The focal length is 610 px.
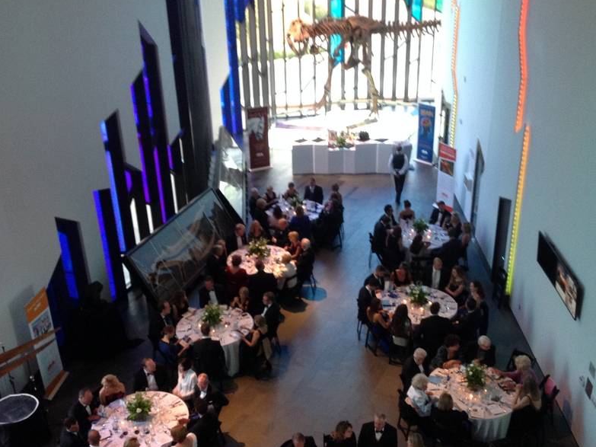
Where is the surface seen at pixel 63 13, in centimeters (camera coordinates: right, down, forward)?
(-325, -291, 845)

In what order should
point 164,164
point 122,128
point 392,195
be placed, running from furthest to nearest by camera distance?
point 392,195, point 164,164, point 122,128

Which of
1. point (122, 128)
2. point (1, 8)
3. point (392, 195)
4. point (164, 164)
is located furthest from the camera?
point (392, 195)

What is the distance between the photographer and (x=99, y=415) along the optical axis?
6.92m

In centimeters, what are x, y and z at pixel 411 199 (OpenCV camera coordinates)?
(273, -59, 1459)

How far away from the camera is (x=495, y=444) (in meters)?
6.61

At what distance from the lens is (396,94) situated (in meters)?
22.8

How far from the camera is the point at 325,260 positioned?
11.9m

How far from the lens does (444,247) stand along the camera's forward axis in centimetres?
1037

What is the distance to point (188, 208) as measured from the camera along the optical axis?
11254mm

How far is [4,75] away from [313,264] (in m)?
6.42

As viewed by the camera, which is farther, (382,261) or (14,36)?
(382,261)

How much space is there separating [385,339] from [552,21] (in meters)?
4.83

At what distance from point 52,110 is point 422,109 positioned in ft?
36.6

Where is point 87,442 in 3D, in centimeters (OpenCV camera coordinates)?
(-227, 235, 656)

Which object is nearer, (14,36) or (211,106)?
(14,36)

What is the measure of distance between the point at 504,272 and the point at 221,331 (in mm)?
4741

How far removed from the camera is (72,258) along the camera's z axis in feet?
30.3

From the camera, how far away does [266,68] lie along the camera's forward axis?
67.1ft

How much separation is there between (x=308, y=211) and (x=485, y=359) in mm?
5646

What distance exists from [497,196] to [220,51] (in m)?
10.0

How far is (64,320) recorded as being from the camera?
29.9ft

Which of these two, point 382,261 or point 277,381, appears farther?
point 382,261
